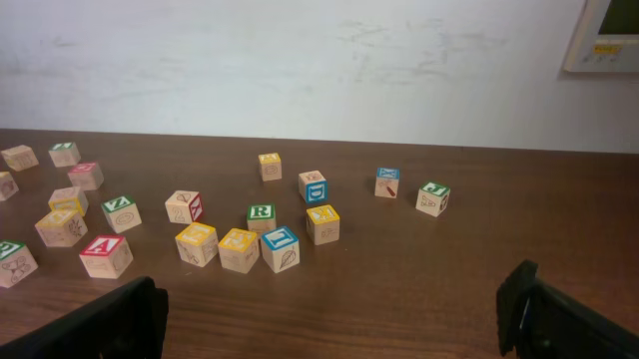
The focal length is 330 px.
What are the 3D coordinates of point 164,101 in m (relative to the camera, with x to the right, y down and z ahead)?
(-0.303, -0.153, 0.641)

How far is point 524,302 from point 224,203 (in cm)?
40.9

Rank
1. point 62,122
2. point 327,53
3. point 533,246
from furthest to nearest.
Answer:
point 62,122
point 327,53
point 533,246

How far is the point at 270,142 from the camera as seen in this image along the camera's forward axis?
0.644 metres

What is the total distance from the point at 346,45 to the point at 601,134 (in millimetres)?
500

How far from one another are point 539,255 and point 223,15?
1.921 ft

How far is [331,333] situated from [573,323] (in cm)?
23.4

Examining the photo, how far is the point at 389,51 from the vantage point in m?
0.560

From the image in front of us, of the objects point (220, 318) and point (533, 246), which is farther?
point (533, 246)

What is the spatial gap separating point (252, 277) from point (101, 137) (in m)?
0.536

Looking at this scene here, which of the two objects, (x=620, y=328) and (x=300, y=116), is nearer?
(x=620, y=328)

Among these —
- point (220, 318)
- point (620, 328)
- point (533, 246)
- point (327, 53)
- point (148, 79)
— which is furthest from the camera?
point (148, 79)

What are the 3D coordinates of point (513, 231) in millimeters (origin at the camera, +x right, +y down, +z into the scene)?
(245, 67, 400)

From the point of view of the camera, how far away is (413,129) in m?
0.625

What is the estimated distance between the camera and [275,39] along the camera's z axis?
0.566m

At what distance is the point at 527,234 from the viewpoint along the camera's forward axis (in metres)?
0.394

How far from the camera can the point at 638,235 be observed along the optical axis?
395 mm

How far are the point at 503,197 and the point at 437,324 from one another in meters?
0.267

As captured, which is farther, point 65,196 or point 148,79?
point 148,79

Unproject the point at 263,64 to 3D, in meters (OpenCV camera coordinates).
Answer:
(-0.097, -0.208, 0.589)

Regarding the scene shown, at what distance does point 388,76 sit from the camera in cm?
58.0

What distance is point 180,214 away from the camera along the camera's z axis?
0.401 metres

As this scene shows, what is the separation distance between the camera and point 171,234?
0.388 meters
